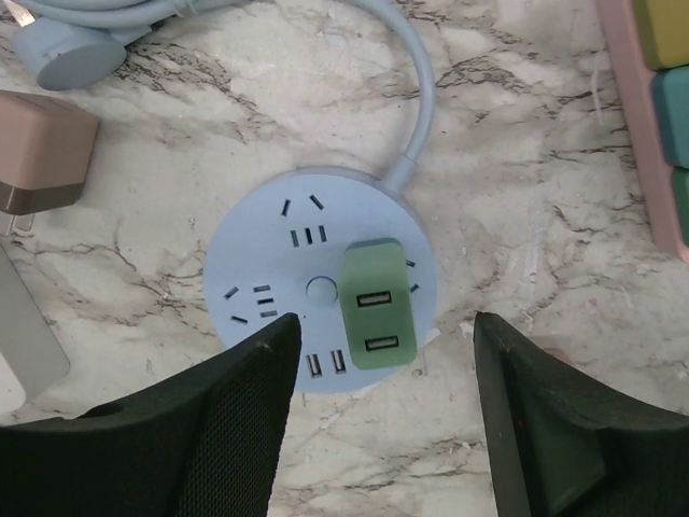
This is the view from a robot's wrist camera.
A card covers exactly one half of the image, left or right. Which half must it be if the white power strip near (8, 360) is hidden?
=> Left
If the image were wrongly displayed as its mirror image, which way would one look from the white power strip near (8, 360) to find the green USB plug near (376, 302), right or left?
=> Left
